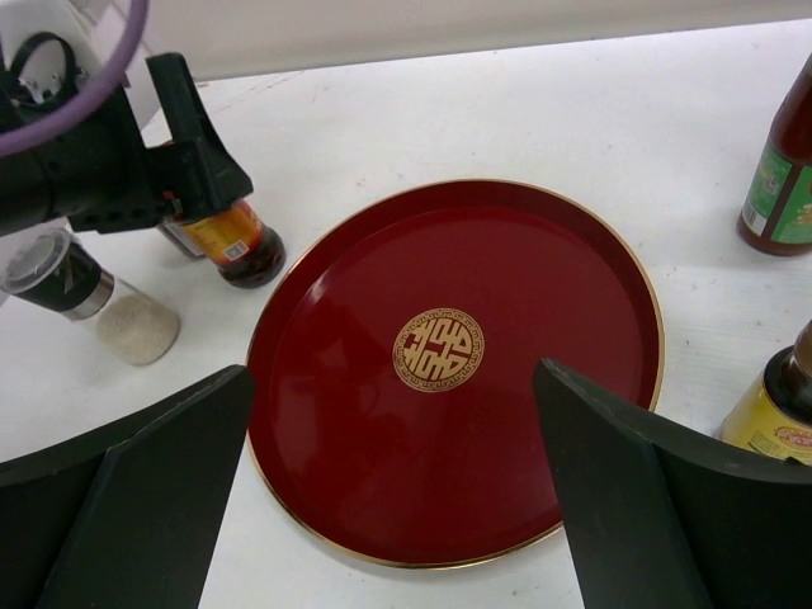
Quick sanity check: is the yellow-labelled bottle seen at 774,406 closer than 6.5 cm to the end effector tips? Reply YES or NO. It may not be in the frame, in which case answer "can't see it".
Answer:
NO
Depth to the tray seen at 444,254, please. Tell me briefly. It may not be in the frame, in which case answer "can't see it".
Answer:
Estimated at 41.9 cm.
